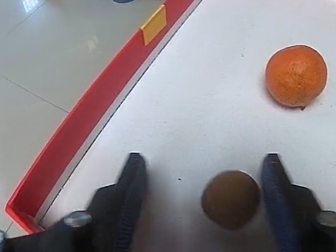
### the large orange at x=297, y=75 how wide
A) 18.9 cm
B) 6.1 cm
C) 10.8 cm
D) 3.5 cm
D) 3.5 cm

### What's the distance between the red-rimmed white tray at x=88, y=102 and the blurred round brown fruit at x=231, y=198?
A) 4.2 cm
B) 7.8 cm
B) 7.8 cm

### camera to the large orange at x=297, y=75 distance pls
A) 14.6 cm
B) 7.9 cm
A) 14.6 cm

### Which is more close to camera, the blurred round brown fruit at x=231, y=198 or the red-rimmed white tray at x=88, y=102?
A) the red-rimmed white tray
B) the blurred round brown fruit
B) the blurred round brown fruit

